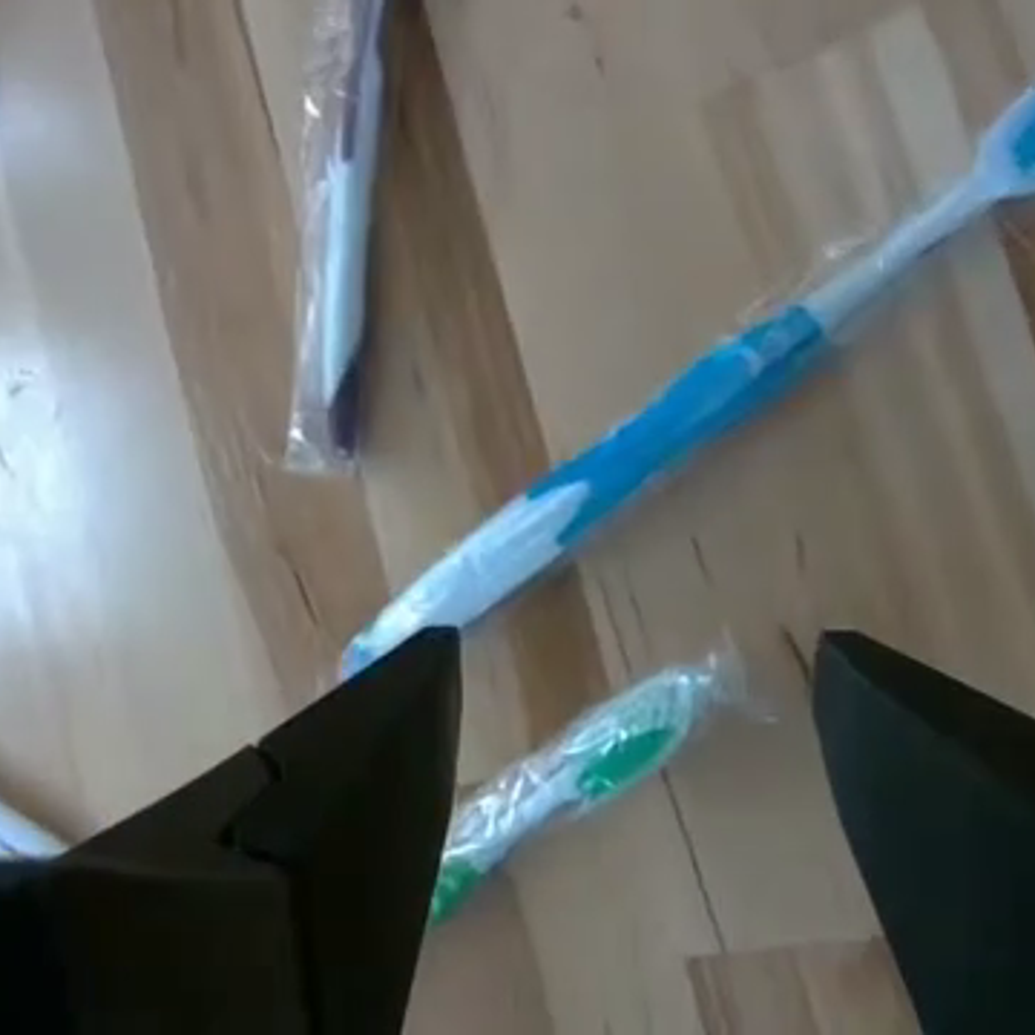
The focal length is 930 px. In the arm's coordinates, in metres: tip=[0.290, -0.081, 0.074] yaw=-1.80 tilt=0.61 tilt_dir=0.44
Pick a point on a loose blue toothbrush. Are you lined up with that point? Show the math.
Loose blue toothbrush: pixel (783, 343)
Going straight down, the gripper lands at: (758, 666)
Error right in the image: about 0.008 m
Error up in the image: about 0.056 m
Image right, in the arm's axes = (cos(yaw), sin(yaw)) = (cos(-1.80), sin(-1.80)) = (-0.227, -0.974)
Image up, in the arm's axes = (-sin(yaw), cos(yaw)) = (0.974, -0.227)
Move = error right * image right + error up * image up = 0.008 * (-0.227, -0.974) + 0.056 * (0.974, -0.227) = (0.053, -0.021) m
Goal = tip + move = (0.290, -0.081) + (0.053, -0.021) = (0.343, -0.102) m
Distance to move = sqrt(0.053^2 + (-0.021)^2) = 0.057 m
Lined up (within 0.02 m)? 0.057 >= 0.02, so no
